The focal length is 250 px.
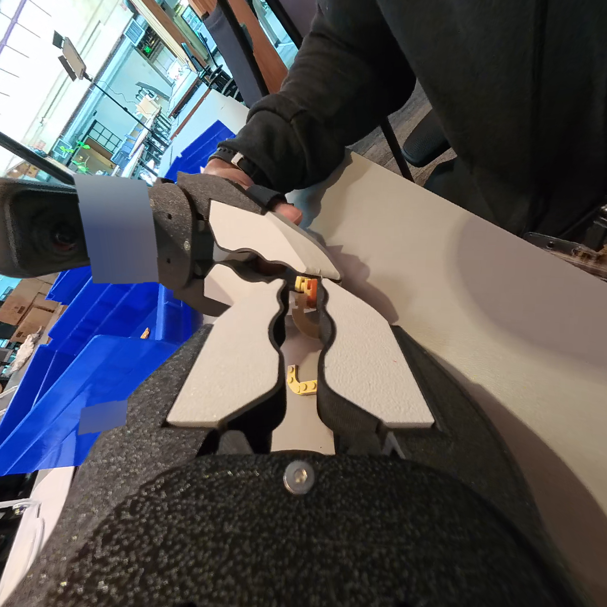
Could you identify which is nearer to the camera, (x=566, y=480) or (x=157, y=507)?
(x=157, y=507)

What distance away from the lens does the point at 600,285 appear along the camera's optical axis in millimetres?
118

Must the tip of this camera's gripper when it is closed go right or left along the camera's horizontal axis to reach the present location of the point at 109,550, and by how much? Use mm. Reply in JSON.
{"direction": "left", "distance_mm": 30}

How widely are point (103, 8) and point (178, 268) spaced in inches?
261.94

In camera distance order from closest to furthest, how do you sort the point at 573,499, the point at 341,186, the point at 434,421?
the point at 434,421 → the point at 573,499 → the point at 341,186

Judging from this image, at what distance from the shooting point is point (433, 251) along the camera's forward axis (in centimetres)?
17.7

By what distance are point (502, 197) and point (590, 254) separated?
0.071 meters

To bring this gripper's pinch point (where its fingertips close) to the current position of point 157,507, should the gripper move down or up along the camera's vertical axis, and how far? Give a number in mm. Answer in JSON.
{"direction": "down", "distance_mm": 47}

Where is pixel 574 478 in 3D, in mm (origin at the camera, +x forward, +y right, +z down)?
(99, 105, 68)

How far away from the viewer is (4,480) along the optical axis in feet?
4.083

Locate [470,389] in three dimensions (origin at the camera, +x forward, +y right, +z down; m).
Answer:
(0.131, 0.086, 0.044)

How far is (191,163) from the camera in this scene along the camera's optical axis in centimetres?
89.1

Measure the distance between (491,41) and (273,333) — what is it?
18.1 cm

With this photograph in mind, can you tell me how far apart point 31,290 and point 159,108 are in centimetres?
395.1

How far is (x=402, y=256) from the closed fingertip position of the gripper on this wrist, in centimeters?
9.2

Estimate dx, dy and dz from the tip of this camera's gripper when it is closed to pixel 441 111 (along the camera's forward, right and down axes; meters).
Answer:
(0.054, 0.107, -0.137)

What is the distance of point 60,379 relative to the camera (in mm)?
245

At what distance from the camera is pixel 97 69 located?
4127 mm

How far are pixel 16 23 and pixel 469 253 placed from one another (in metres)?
6.807

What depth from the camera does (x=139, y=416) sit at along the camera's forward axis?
6.3cm

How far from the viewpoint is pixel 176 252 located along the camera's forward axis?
17.6 cm

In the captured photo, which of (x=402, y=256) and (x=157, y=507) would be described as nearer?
(x=157, y=507)

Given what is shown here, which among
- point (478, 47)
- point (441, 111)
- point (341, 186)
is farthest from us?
point (341, 186)

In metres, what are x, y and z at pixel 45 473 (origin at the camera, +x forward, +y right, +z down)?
(0.443, -0.449, 0.295)

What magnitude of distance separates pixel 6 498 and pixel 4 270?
2.059 meters

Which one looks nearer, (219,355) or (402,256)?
(219,355)

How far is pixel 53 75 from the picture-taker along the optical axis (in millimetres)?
4034
